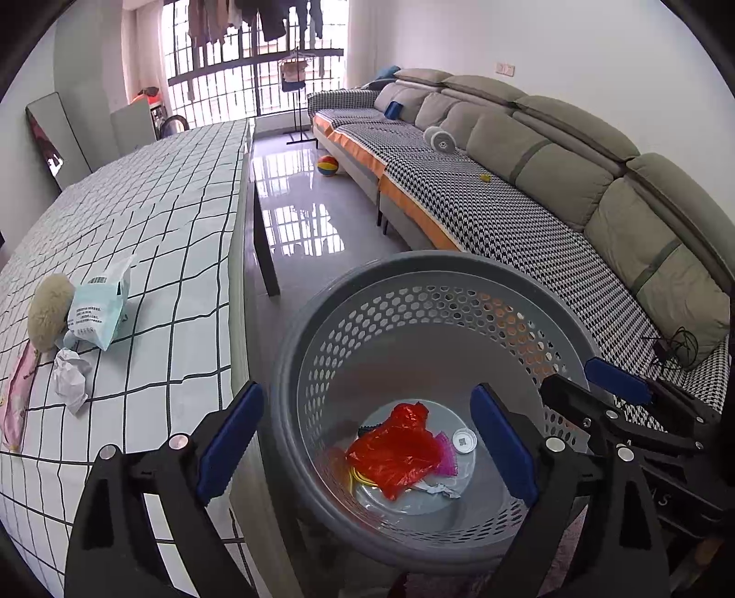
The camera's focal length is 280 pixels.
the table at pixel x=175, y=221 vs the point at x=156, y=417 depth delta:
13.2 centimetres.
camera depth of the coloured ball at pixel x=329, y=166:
197.7 centimetres.
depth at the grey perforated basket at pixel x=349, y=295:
24.4 centimetres.
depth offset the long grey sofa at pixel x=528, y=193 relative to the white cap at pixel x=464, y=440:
65.8 centimetres.
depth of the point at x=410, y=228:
113.0 centimetres.
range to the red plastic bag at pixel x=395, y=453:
32.1 centimetres.
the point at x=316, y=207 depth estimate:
171.4 centimetres.
